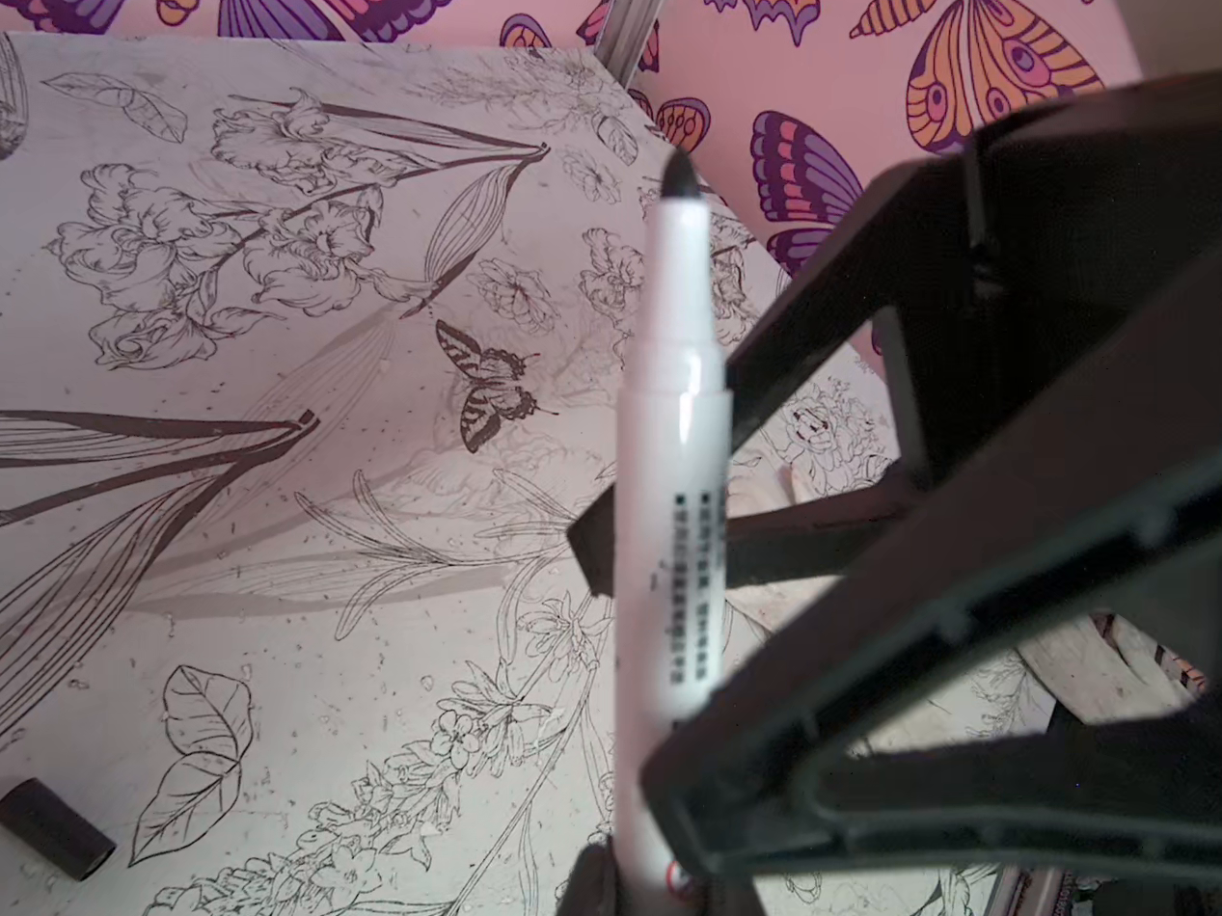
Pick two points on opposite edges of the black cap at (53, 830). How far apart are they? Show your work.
Real size ≈ 3.6 cm
Opposite edges: (8, 792), (98, 867)
Size in pixels = √((98 − 8)² + (867 − 792)²) = 117 px
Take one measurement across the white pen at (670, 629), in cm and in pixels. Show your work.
Real size ≈ 1.3 cm
Opposite edges: (615, 628), (722, 631)
Size in pixels = √((722 − 615)² + (631 − 628)²) = 107 px
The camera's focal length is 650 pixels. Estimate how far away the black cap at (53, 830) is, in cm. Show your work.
Distance from the camera = focal length × real size ÷ size in pixels = 650 × 3.6 ÷ 117 = 20.0 cm
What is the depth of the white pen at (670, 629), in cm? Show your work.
Distance from the camera = focal length × real size ÷ size in pixels = 650 × 1.3 ÷ 107 = 7.9 cm
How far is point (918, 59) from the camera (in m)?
0.538
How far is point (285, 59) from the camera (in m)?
0.455
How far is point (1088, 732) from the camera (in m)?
0.073
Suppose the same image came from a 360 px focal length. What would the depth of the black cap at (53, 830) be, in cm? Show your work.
Distance from the camera = focal length × real size ÷ size in pixels = 360 × 3.6 ÷ 117 = 11.1 cm
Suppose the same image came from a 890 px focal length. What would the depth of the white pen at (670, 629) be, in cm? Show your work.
Distance from the camera = focal length × real size ÷ size in pixels = 890 × 1.3 ÷ 107 = 10.8 cm
